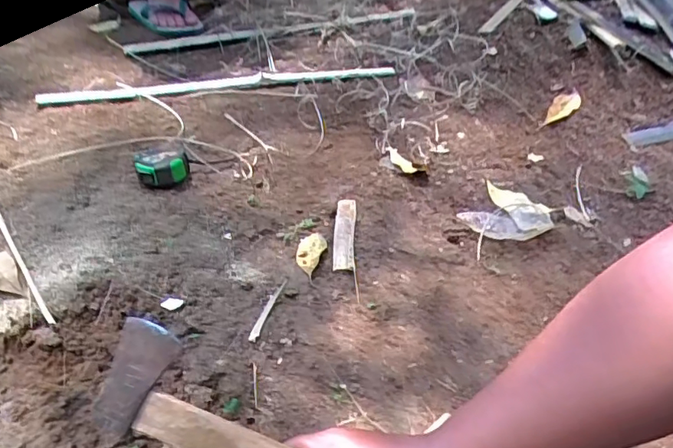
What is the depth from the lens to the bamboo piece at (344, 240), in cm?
72.8
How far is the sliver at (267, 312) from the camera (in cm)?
63.6
